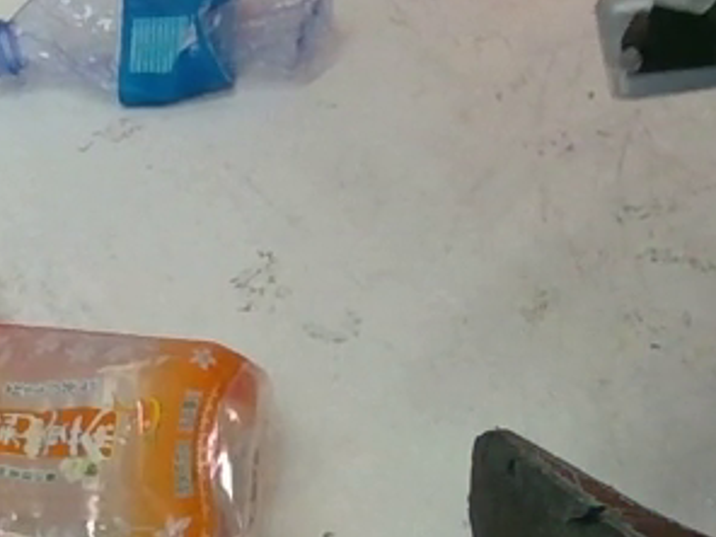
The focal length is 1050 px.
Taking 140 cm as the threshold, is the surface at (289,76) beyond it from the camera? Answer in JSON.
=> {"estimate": false}
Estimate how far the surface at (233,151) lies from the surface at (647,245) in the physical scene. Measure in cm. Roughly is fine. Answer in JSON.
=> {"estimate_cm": 21}
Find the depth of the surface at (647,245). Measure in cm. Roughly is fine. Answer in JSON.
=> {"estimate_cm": 50}
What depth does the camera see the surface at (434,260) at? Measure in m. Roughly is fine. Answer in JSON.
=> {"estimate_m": 0.50}
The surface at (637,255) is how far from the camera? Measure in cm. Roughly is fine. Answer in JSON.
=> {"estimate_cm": 49}
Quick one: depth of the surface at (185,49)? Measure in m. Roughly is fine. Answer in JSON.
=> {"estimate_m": 0.58}
